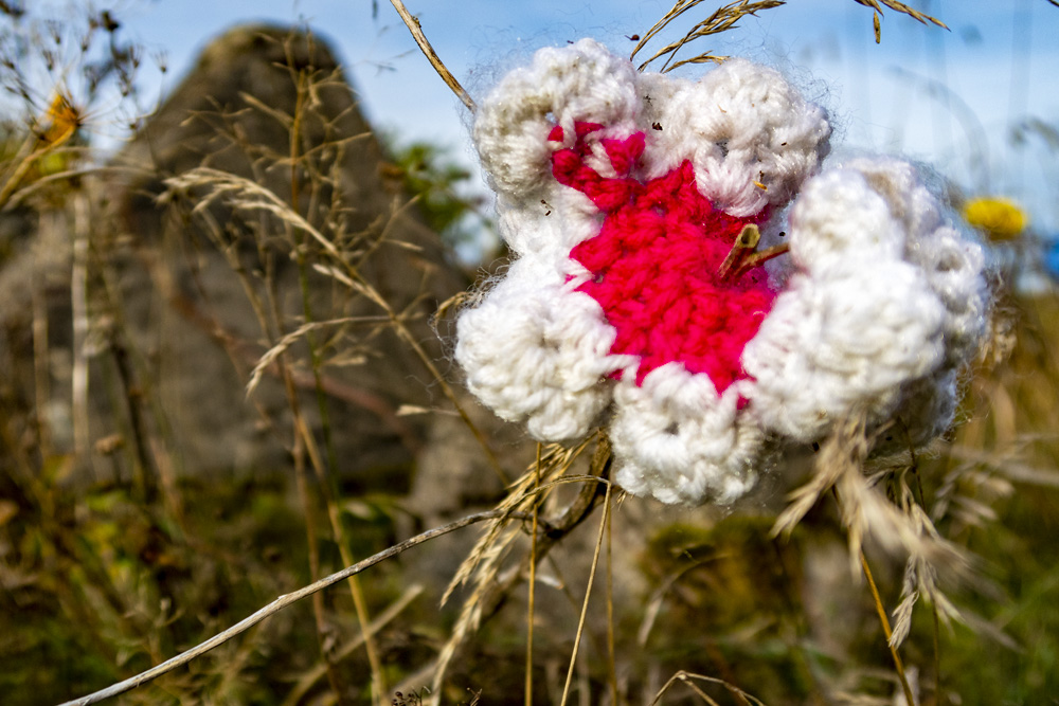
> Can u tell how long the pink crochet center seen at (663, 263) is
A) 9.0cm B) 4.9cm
B) 4.9cm
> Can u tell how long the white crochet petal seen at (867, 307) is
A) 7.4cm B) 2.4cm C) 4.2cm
C) 4.2cm
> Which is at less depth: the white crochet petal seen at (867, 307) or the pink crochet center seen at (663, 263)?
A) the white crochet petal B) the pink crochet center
A) the white crochet petal
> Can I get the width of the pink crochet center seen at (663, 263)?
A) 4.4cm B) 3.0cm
B) 3.0cm
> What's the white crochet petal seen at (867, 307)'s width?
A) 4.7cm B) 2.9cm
B) 2.9cm
